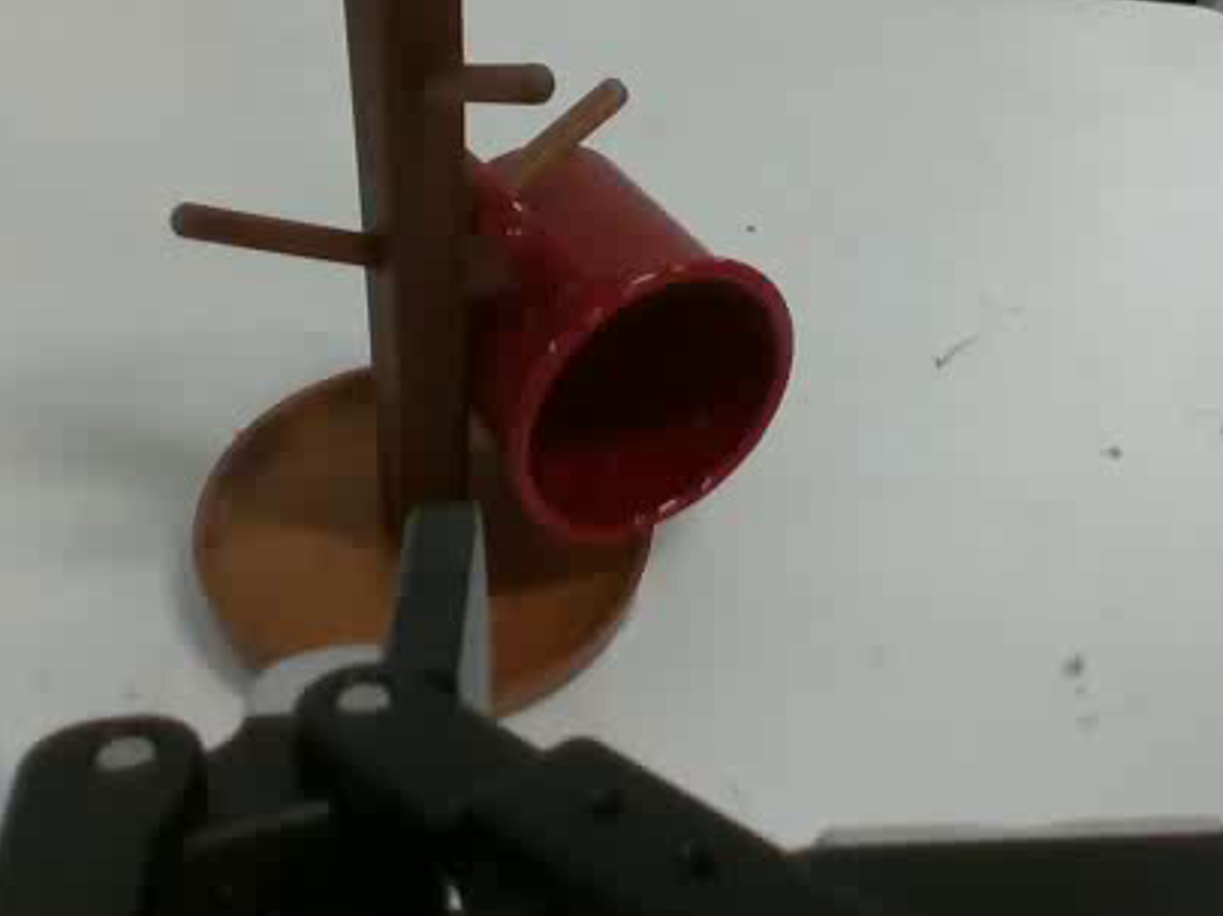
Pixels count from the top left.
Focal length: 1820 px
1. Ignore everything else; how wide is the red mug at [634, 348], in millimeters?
approx. 97 mm
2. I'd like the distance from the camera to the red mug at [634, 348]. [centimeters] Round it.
approx. 60 cm
